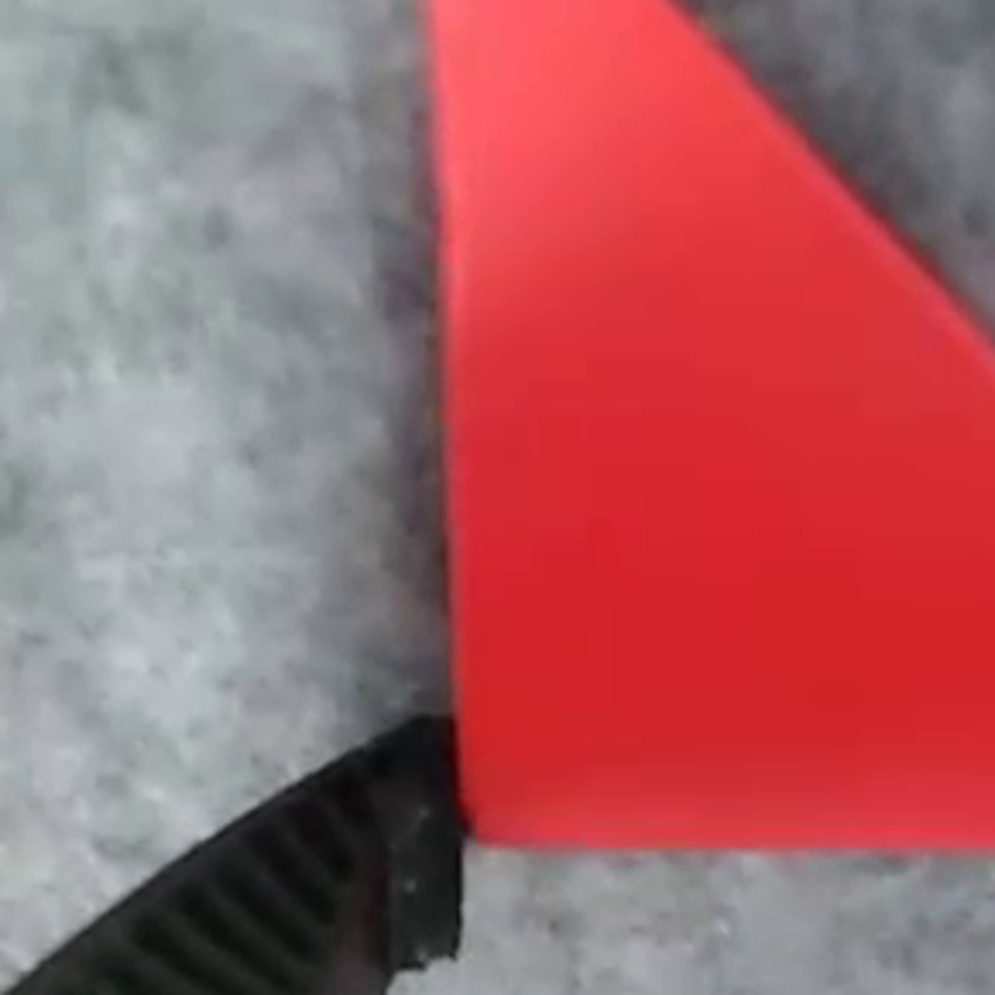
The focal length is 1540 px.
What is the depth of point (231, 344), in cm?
10.4
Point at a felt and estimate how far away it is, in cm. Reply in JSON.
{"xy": [8, 5], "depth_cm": 9.5}
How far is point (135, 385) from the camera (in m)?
0.106
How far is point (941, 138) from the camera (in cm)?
9.6
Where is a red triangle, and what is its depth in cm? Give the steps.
Position in the image: (801, 584)
Edge pixels: (463, 754), (948, 302)
Apparent size = √((948 − 463)² + (754 − 302)²) = 663 px
Physical size ≈ 4.4 cm
Depth = focal length × physical size ÷ apparent size = 1540 × 4.4 ÷ 663 = 10.2 cm
